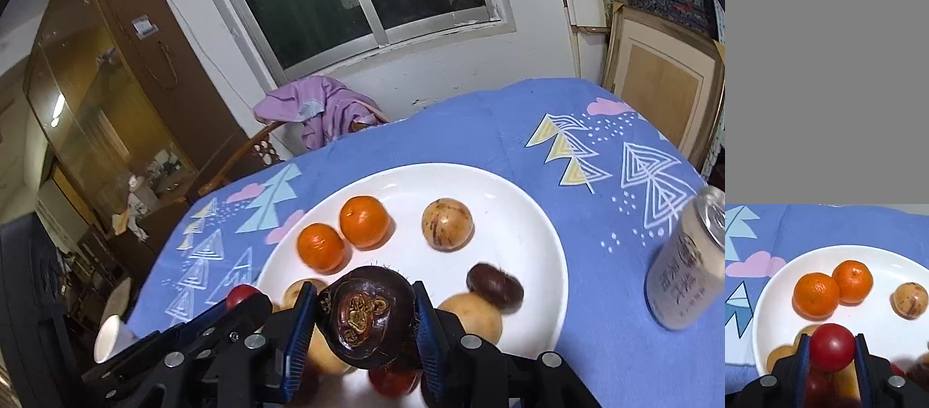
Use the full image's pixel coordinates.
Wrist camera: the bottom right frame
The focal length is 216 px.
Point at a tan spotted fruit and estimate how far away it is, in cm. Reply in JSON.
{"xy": [910, 300], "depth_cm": 23.4}
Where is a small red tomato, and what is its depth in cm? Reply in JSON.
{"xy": [832, 346], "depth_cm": 10.8}
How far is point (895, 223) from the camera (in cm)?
41.9
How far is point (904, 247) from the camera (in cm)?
36.7
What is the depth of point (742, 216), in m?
0.335
